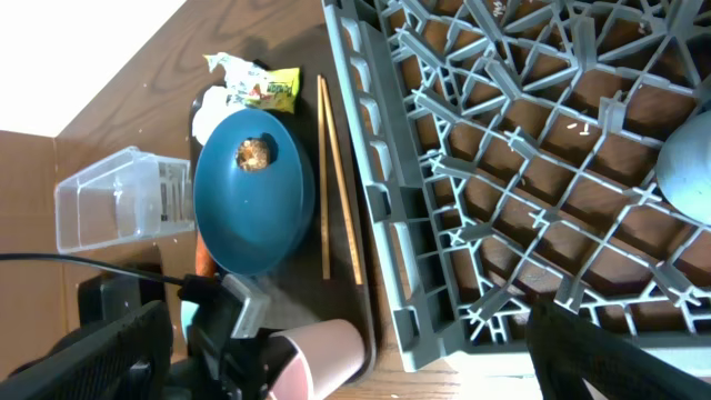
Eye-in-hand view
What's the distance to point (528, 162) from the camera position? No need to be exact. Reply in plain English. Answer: Close to 29 centimetres.
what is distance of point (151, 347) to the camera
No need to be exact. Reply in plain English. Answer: That's 8 centimetres.
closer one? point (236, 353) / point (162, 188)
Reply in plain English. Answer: Point (236, 353), it seems.
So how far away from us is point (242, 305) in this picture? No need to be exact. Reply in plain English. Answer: Approximately 29 centimetres.
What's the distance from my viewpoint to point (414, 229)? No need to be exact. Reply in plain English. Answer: The depth is 31 centimetres.
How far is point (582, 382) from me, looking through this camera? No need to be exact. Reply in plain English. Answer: Depth: 8 centimetres.
